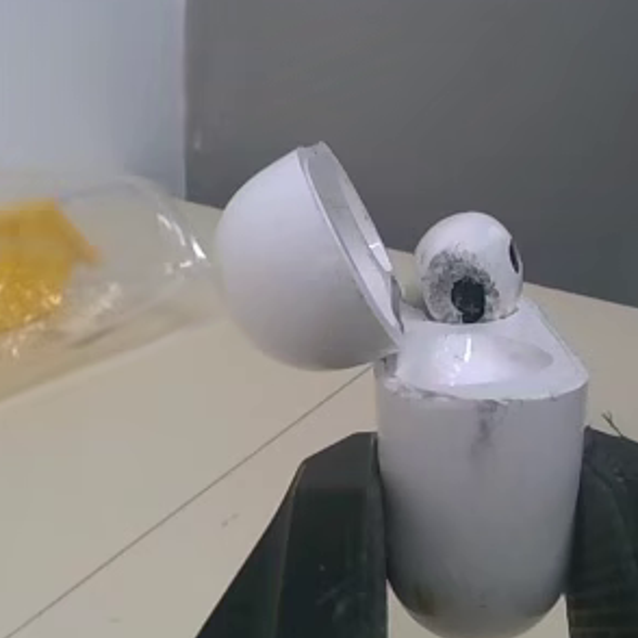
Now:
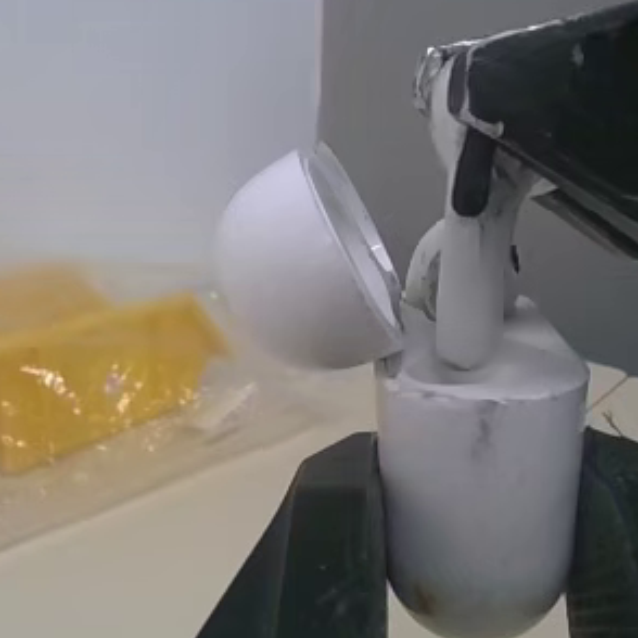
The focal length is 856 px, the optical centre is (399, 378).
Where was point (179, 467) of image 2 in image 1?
[44, 369]
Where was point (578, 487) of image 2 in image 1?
on the gripper
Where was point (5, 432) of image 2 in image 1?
out of view
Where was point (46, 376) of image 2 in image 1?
out of view
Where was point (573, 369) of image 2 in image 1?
on the gripper
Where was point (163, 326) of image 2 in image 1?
[22, 230]
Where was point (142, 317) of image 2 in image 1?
out of view
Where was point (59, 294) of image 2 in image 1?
out of view
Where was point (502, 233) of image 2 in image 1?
moved
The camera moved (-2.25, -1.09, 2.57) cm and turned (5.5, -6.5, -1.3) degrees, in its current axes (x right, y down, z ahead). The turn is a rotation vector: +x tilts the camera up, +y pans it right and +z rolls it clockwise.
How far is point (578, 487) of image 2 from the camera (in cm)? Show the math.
Match in image 1: it moves with the camera, so can't triangulate
Estimated depth ≈ 8.2 cm
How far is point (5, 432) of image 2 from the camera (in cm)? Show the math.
Match in image 1: out of view, so can't triangulate
Estimated depth ≈ 40.6 cm
